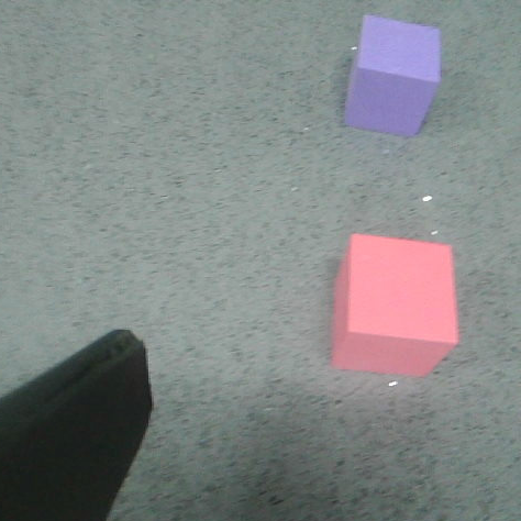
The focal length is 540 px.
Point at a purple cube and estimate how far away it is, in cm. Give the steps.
Pixel: (396, 71)
Edge pixels: (384, 131), (406, 22)
Size in pixels = sqrt((406 - 384)^2 + (131 - 22)^2) = 111 px
Physical size ≈ 8.3 cm
Distance from the camera = focal length * physical size / size in pixels = 540 * 8.3 / 111 = 40.4 cm
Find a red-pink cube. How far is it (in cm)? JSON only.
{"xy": [396, 318], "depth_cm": 28.8}
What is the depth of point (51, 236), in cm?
34.5
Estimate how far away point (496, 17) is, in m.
0.55
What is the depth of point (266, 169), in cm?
40.1
